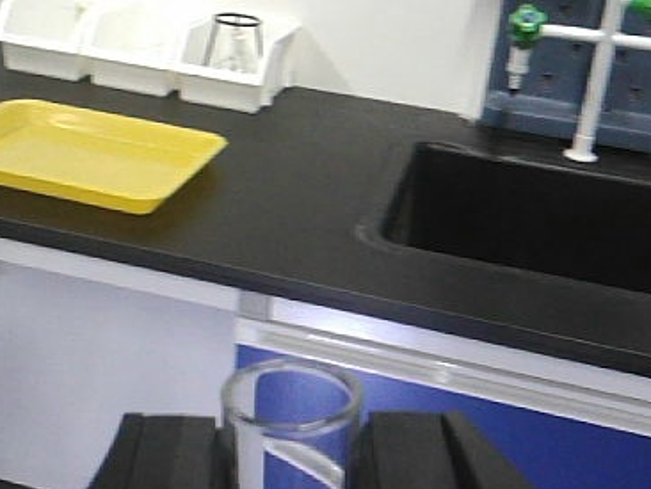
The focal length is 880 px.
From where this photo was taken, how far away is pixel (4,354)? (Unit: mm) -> 1511 mm.
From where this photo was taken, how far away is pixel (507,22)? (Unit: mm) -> 1464 mm.
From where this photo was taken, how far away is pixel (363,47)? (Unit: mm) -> 1561 mm.
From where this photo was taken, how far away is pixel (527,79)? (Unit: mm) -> 1490 mm.
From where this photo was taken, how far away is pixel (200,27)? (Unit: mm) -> 1465 mm.
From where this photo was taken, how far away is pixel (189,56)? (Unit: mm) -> 1434 mm.
